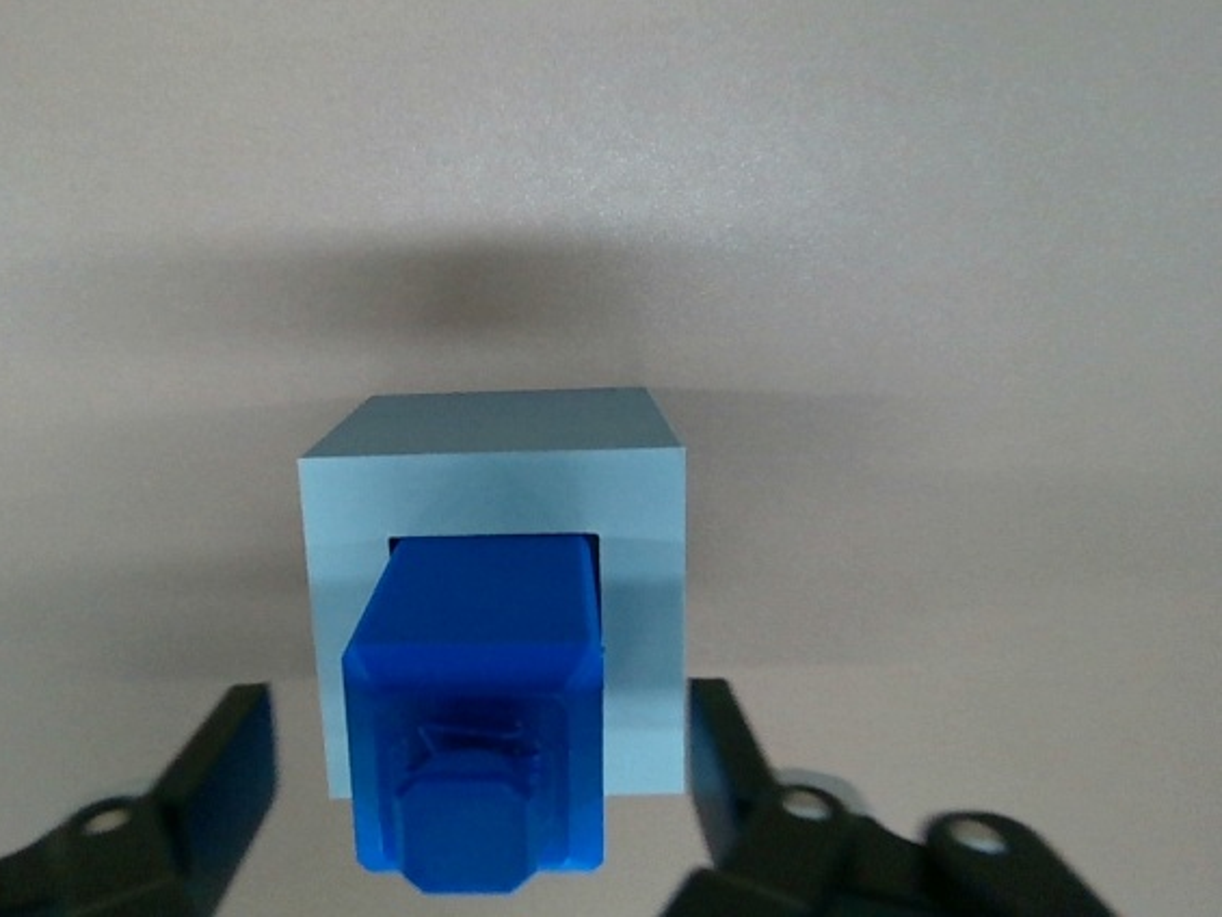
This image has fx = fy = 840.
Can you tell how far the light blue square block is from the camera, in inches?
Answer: 7.6
